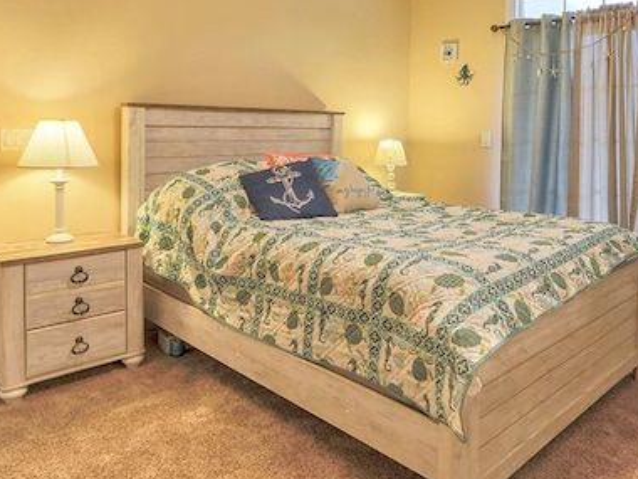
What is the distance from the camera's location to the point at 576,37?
3858 millimetres

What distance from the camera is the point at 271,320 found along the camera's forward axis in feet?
7.69

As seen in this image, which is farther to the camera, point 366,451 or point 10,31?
point 10,31

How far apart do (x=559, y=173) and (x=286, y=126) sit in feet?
6.17

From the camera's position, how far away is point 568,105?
3.94m

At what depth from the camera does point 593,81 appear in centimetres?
383

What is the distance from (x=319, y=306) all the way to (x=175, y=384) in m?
1.09

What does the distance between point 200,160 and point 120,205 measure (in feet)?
1.73

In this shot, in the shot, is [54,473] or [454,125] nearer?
[54,473]

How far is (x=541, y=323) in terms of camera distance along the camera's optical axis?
6.61ft

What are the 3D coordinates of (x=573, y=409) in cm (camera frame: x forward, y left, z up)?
(228, -98, -65)

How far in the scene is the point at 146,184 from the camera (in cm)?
334

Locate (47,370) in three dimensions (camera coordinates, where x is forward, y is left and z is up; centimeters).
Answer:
(275, 122, -59)

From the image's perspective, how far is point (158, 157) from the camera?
3386mm

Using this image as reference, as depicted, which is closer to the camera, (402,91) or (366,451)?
(366,451)

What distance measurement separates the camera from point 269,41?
3.95 metres

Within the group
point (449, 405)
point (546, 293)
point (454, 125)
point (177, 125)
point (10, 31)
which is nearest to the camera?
point (449, 405)

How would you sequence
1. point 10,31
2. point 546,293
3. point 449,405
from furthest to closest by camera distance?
1. point 10,31
2. point 546,293
3. point 449,405

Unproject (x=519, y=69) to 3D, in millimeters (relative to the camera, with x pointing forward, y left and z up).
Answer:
(4148, -1406, 1186)

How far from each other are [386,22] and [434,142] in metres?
1.01

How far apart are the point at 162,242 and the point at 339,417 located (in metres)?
1.44

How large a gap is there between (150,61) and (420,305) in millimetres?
2379

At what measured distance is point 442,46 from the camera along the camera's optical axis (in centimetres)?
470
